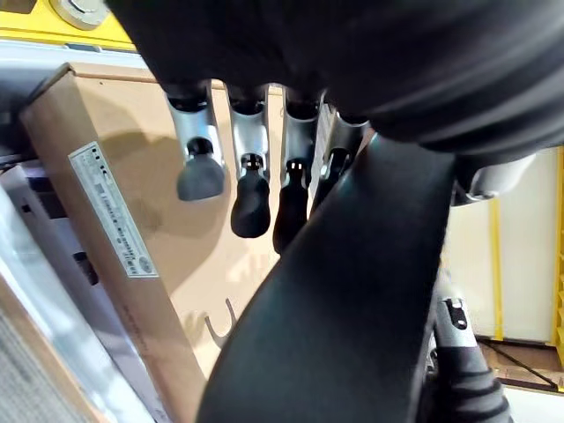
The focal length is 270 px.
**Say the depth of the surface at (371, 233).
[1] 14 centimetres
[2] 7 centimetres
[3] 3 centimetres**
[2] 7 centimetres

**Say the depth of the surface at (412, 179).
[1] 6 centimetres
[2] 3 centimetres
[3] 4 centimetres
[4] 8 centimetres**
[4] 8 centimetres

**Say the depth of the surface at (407, 199).
[1] 8 centimetres
[2] 12 centimetres**
[1] 8 centimetres

**Say the depth of the surface at (262, 126).
[1] 69 centimetres
[2] 22 centimetres
[3] 12 centimetres
[4] 39 centimetres**
[3] 12 centimetres

**Say the depth of the surface at (326, 293).
[1] 5 centimetres
[2] 10 centimetres**
[1] 5 centimetres

